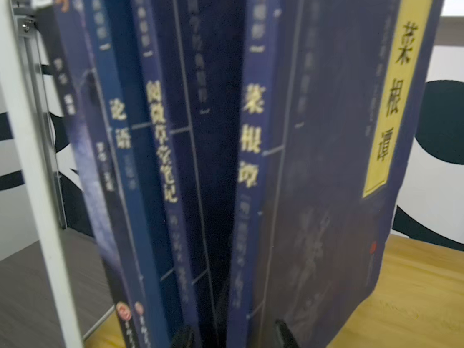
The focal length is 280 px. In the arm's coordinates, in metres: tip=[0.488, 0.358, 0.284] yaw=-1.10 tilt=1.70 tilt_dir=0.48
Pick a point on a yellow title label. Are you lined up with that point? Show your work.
Yellow title label: pixel (398, 91)
Where the gripper would land if lowered vertically: (231, 334)
Error right in the image ≈ 0.075 m
Error up in the image ≈ 0.065 m
Image right, in the arm's axes = (cos(yaw), sin(yaw)) = (cos(-1.10), sin(-1.10)) = (0.454, -0.891)
Image up, in the arm's axes = (-sin(yaw), cos(yaw)) = (0.891, 0.454)
Move = error right * image right + error up * image up = 0.075 * (0.454, -0.891) + 0.065 * (0.891, 0.454) = (0.092, -0.037) m
Target = tip + move = (0.488, 0.358) + (0.092, -0.037) = (0.580, 0.321) m
Length of the move = sqrt(0.092^2 + (-0.037)^2) = 0.099 m
Lined up (within 0.02 m)? 0.099 >= 0.02, so no
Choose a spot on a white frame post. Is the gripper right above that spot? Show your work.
White frame post: pixel (34, 180)
Where the gripper would land if lowered vertically: (231, 334)
Error right in the image ≈ -0.078 m
Error up in the image ≈ 0.030 m
Image right, in the arm's axes = (cos(yaw), sin(yaw)) = (cos(-1.10), sin(-1.10)) = (0.454, -0.891)
Image up, in the arm's axes = (-sin(yaw), cos(yaw)) = (0.891, 0.454)
Move = error right * image right + error up * image up = -0.078 * (0.454, -0.891) + 0.030 * (0.891, 0.454) = (-0.009, 0.083) m
Target = tip + move = (0.488, 0.358) + (-0.009, 0.083) = (0.479, 0.441) m
Length of the move = sqrt((-0.009)^2 + 0.083^2) = 0.083 m
Lined up (within 0.02 m)? 0.083 >= 0.02, so no
